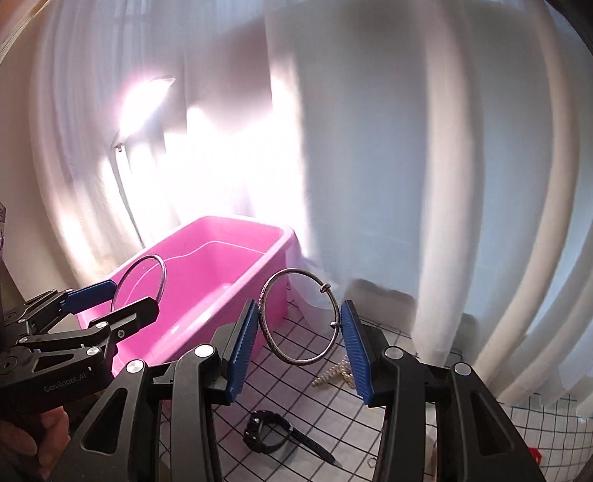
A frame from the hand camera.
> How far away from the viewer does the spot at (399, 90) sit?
Roughly 25.0 centimetres
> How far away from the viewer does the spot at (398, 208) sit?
Roughly 33.3 centimetres
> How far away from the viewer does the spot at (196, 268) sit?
Roughly 50.2 centimetres
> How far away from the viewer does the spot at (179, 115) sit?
Roughly 44.3 centimetres
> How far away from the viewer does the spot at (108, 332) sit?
Roughly 9.1 centimetres
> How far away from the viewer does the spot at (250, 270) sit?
Roughly 31.1 centimetres
